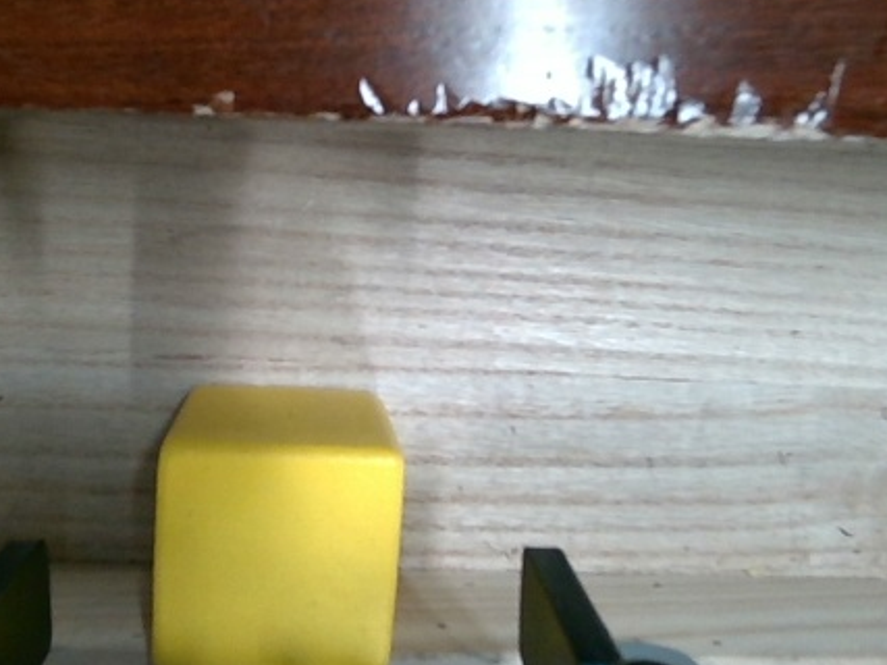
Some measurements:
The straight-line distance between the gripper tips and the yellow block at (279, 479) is 1.8 cm.
